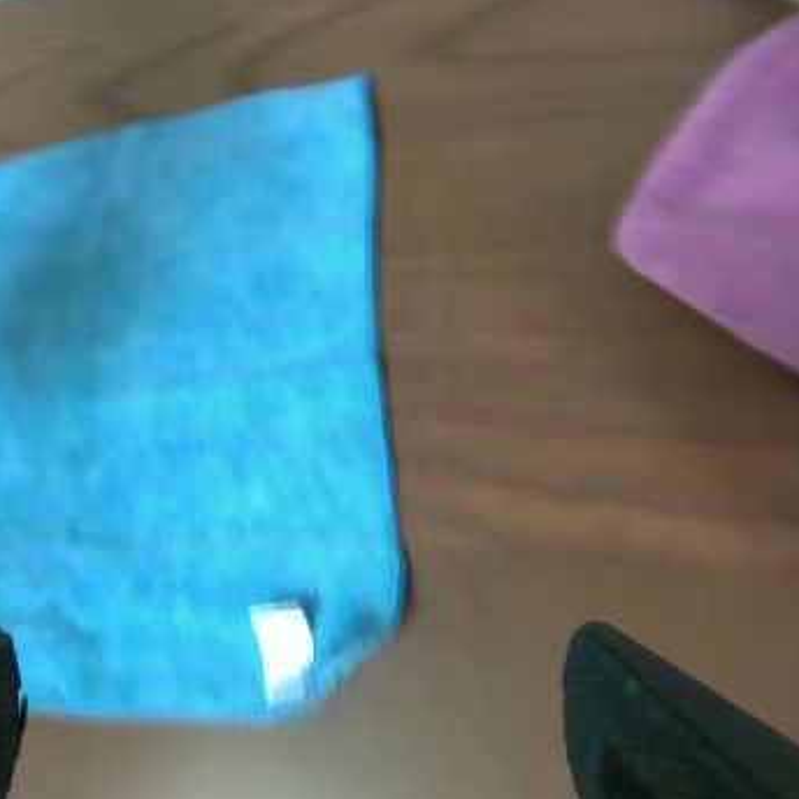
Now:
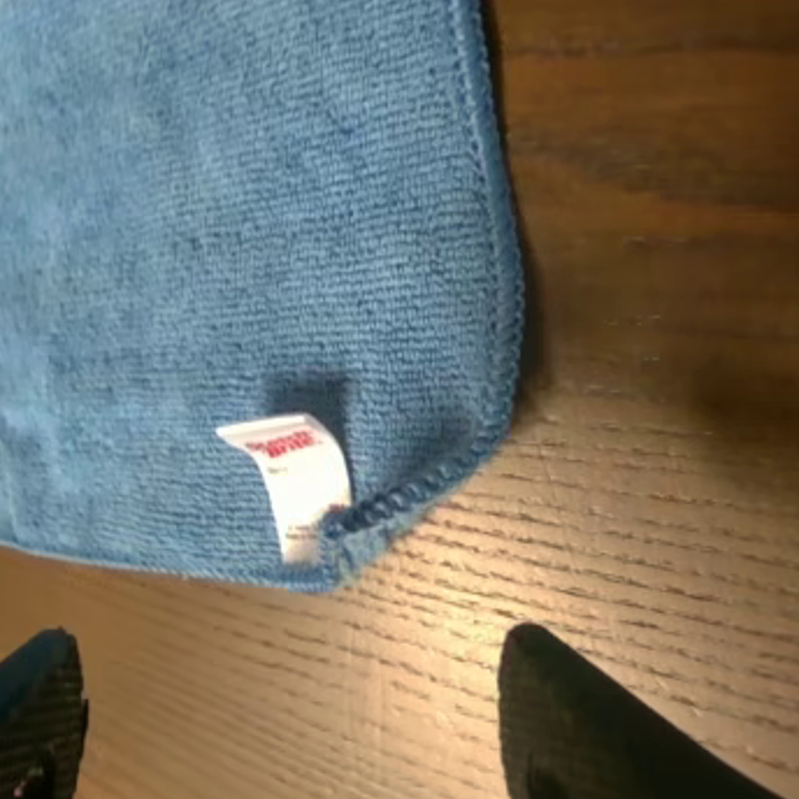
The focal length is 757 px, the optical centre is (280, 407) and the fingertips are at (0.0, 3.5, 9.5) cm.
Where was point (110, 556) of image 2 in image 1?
[144, 711]
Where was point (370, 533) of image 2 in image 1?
[331, 668]
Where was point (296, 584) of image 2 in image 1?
[274, 714]
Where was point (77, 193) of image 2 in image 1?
[172, 495]
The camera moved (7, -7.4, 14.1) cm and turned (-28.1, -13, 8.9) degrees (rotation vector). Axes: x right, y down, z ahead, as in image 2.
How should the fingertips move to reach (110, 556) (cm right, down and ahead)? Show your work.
Match in image 1: (144, 711)
Lens distortion: small
Without the rotation = (144, 711) rotated by (28.1, 13, -8.9) degrees = (340, 326)
Disparity in x = 340 − 110 = 230 px
Pixels from centre = 340 − 280 = 60 px
Depth = (focal length × move right − pixels from centre × move ahead) ÷ disparity = (757 × 7 − 60 × 14.1) ÷ 230 = (5299 − 846) ÷ 230 = 4453 ÷ 230 = 19.4 cm
Right of the camera = (x − centre x) × depth ÷ focal length = (110 − 280) × 19.4 ÷ 757 = -4.4 cm
Down from the camera = (y − centre y) × depth ÷ focal length = (556 − 407) × 19.4 ÷ 757 = 3.8 cm
From the fingertips = (right, down, depth) − fingertips = (-4.4, 3.8, 19.4) − (0.0, 3.5, 9.5) = (-4.4, 0.3, 9.9) cm
Between the fingers? no
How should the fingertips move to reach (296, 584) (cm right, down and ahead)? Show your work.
Match in image 1: (274, 714)
Lens distortion: small
Without the rotation = (274, 714) rotated by (28.1, 13, -8.9) degrees = (463, 314)
Disparity in y = 314 − 584 = -270 px
Pixels from centre = 314 − 407 = -93 px
Depth = (focal length × move down − pixels from centre × move ahead) ÷ disparity = (757 × (-7.4) − (-93) × 14.1) ÷ (-270) = (-5601.8 − (-1311.3)) ÷ (-270) = -4290.5 ÷ (-270) = 15.9 cm
Right of the camera = (x − centre x) × depth ÷ focal length = (296 − 280) × 15.9 ÷ 757 = 0.3 cm
Down from the camera = (y − centre y) × depth ÷ focal length = (584 − 407) × 15.9 ÷ 757 = 3.7 cm
From the fingertips = (right, down, depth) − fingertips = (0.3, 3.7, 15.9) − (0.0, 3.5, 9.5) = (0.3, 0.2, 6.4) cm
Between the fingers? no
